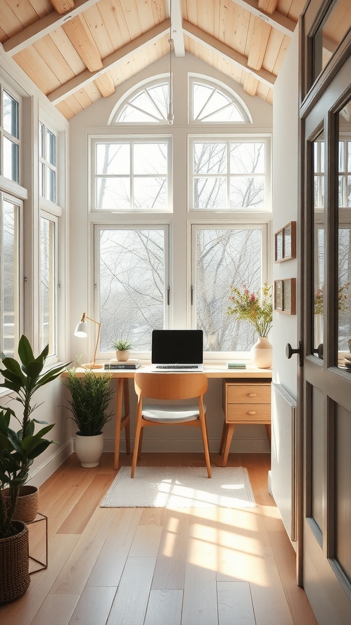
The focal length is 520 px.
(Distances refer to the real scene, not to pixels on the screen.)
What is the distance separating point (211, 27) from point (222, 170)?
3.68 ft

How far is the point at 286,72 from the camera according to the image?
298cm

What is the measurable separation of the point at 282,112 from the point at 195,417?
6.99 ft

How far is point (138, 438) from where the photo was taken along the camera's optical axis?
150 inches

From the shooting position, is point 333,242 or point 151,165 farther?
point 151,165

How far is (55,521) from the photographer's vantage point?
120 inches

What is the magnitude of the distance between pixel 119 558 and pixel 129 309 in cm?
237

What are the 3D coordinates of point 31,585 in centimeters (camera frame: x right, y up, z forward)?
(-65, -122, 234)

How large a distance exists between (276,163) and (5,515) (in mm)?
2530

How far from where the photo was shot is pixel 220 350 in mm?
4570

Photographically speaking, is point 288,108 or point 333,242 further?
point 288,108

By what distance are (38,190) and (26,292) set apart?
0.76 m

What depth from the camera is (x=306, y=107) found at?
2.18m

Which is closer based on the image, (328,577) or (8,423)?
(328,577)

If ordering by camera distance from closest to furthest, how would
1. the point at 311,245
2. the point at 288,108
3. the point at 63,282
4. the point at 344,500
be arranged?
the point at 344,500, the point at 311,245, the point at 288,108, the point at 63,282

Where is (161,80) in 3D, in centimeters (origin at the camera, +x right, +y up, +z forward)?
(-12, 205, 460)

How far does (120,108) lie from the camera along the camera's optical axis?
4602 mm

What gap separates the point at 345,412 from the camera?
5.37ft

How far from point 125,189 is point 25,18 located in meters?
1.68

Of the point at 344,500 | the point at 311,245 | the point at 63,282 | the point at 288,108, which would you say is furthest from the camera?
the point at 63,282

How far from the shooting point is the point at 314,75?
7.07ft

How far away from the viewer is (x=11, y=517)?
91.2 inches

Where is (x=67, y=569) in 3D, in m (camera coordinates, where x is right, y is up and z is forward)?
(-0.52, -1.22, 2.48)
